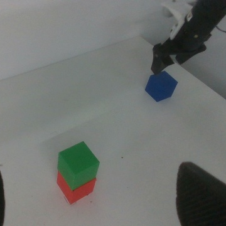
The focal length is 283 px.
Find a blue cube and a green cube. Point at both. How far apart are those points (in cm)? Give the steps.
Blue cube: pixel (160, 86), depth ≈ 68.6 cm
Green cube: pixel (79, 164), depth ≈ 44.9 cm
Offset in the image plane ≈ 24.3 cm
Depth offset = 68.6 - 44.9 = 23.7 cm
Distance = √(offset in the image plane² + depth offset²) = √(24.3² + 23.7²) = 33.9 cm
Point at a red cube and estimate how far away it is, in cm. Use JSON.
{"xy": [77, 191], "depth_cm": 48.6}
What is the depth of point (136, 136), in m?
0.62
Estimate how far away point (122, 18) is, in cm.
81.3
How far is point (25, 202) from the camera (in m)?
0.51
